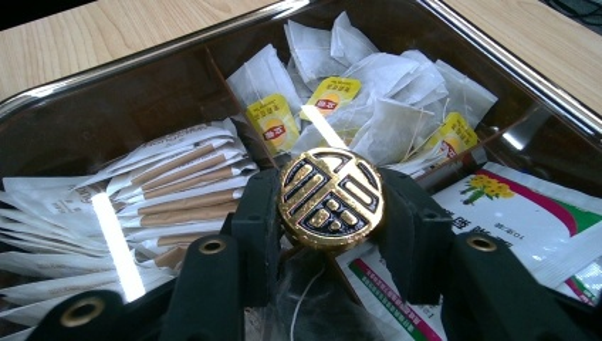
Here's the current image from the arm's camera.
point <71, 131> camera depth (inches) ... 6.5
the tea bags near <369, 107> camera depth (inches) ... 5.9
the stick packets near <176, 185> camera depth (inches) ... 5.9
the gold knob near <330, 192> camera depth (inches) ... 3.7
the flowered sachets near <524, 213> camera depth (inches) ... 5.3
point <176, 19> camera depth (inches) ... 11.2
